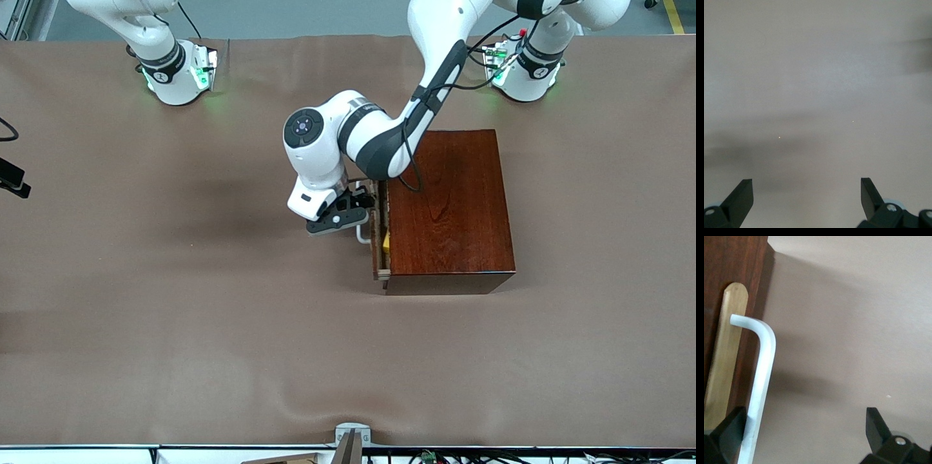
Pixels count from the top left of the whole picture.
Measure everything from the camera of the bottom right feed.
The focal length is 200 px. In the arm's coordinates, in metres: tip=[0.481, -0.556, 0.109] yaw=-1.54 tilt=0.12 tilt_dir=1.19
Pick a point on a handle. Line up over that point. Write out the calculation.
Handle: pixel (763, 370)
Going straight down, the gripper lands at: (822, 382)
Offset right in the picture ~ -0.023 m
Offset up in the picture ~ 0.045 m
Picture right, in the arm's axes = (cos(yaw), sin(yaw)) = (cos(-1.54), sin(-1.54)) = (0.031, -1.000)
Picture up, in the arm's axes = (-sin(yaw), cos(yaw)) = (1.000, 0.031)
Move = offset right * picture right + offset up * picture up = -0.023 * (0.031, -1.000) + 0.045 * (1.000, 0.031) = (0.044, 0.024) m
Goal = tip + move = (0.481, -0.556) + (0.044, 0.024) = (0.525, -0.532) m
Distance to move = sqrt(0.044**2 + 0.024**2) = 0.050 m
Lined up before moving (within 0.02 m)? 0.050 >= 0.02, so no
